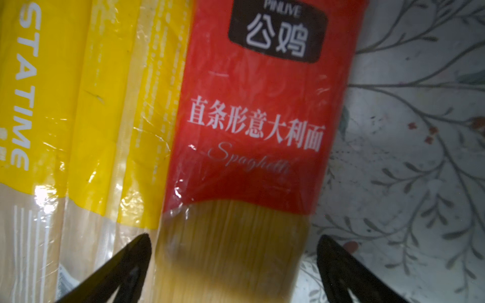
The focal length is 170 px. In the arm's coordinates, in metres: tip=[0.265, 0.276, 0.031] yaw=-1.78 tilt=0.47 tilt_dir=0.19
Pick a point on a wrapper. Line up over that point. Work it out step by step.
Wrapper: at (270, 55)
Spot straight below the gripper: (236, 245)
Gap right in the image ≈ 0.017 m
Gap up in the image ≈ 0.087 m
Image right, in the arm's axes = (cos(yaw), sin(yaw)) = (cos(-1.78), sin(-1.78)) = (-0.208, -0.978)
Image up, in the arm's axes = (-sin(yaw), cos(yaw)) = (0.978, -0.208)
Move = gap right * image right + gap up * image up = 0.017 * (-0.208, -0.978) + 0.087 * (0.978, -0.208) = (0.082, -0.035) m
New position = tip + move = (0.265, 0.276) + (0.082, -0.035) = (0.347, 0.241) m
Distance to move = sqrt(0.082^2 + (-0.035)^2) = 0.089 m
Lined up to begin with (within 0.02 m)? 0.089 >= 0.02, so no
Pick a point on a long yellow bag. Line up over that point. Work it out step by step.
Long yellow bag: at (43, 26)
Spot straight below the gripper: (236, 245)
Gap right in the image ≈ -0.116 m
Gap up in the image ≈ 0.117 m
Image right, in the arm's axes = (cos(yaw), sin(yaw)) = (cos(-1.78), sin(-1.78)) = (-0.208, -0.978)
Image up, in the arm's axes = (-sin(yaw), cos(yaw)) = (0.978, -0.208)
Move = gap right * image right + gap up * image up = -0.116 * (-0.208, -0.978) + 0.117 * (0.978, -0.208) = (0.139, 0.089) m
New position = tip + move = (0.265, 0.276) + (0.139, 0.089) = (0.404, 0.365) m
Distance to move = sqrt(0.139^2 + 0.089^2) = 0.165 m
Lined up to begin with (within 0.02 m)? 0.165 >= 0.02, so no
